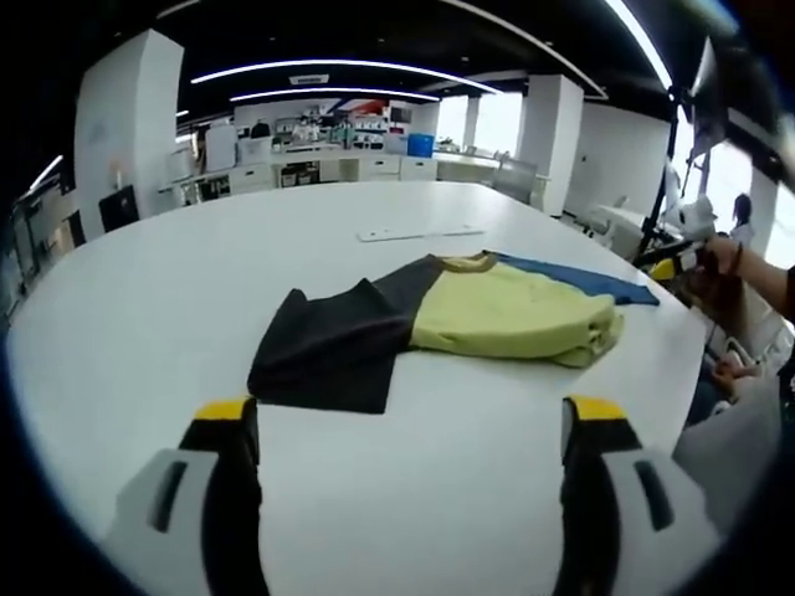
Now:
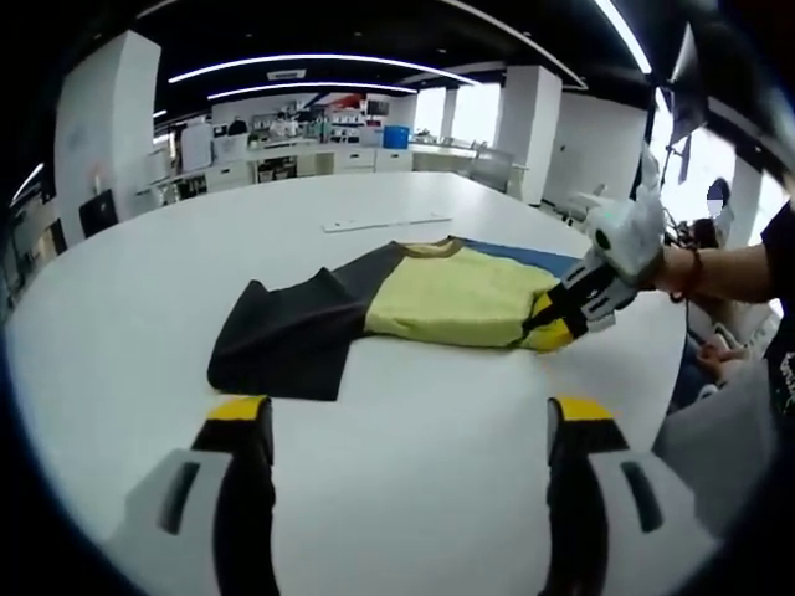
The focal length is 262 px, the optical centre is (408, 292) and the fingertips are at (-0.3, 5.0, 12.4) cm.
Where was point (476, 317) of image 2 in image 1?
[515, 332]
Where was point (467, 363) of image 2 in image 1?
[507, 378]
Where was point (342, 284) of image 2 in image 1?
[384, 297]
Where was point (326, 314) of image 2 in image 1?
[370, 327]
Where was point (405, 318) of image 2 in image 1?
[450, 332]
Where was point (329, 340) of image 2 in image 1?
[374, 353]
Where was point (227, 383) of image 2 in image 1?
[269, 394]
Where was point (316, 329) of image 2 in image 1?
[361, 342]
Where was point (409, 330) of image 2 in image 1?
[453, 345]
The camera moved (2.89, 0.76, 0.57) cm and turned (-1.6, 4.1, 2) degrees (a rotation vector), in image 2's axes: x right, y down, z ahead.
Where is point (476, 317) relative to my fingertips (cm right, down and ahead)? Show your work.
Same point in image 1: (515, 332)
Lens distortion: too large to triangulate
Estimated depth ≈ 27.6 cm
Right of the camera ≈ 7.4 cm
Down from the camera ≈ 2.7 cm
From the fingertips = (right, down, depth) − fingertips = (7.4, 2.7, 27.6) − (-0.3, 5.0, 12.4) = (7.7, -2.3, 15.2) cm
Would the fingertips close on that exact spot? no
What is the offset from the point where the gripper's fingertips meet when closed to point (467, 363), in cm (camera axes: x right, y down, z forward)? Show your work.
Same point in image 1: (507, 378)
Lens distortion: too large to triangulate
Estimated depth ≈ 25.2 cm
Right of the camera ≈ 5.9 cm
Down from the camera ≈ 7.1 cm
From the fingertips = (right, down, depth) − fingertips = (5.9, 7.1, 25.2) − (-0.3, 5.0, 12.4) = (6.2, 2.1, 12.8) cm
Would the fingertips close on that exact spot? no
